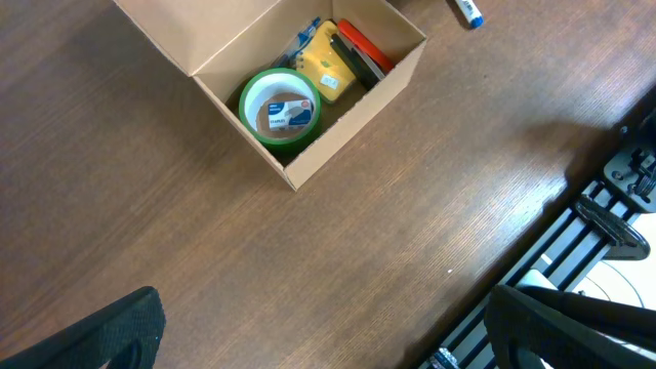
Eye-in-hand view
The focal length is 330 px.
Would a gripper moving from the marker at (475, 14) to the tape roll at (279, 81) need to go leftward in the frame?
yes

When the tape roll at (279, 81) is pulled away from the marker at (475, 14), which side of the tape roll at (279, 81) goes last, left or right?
right

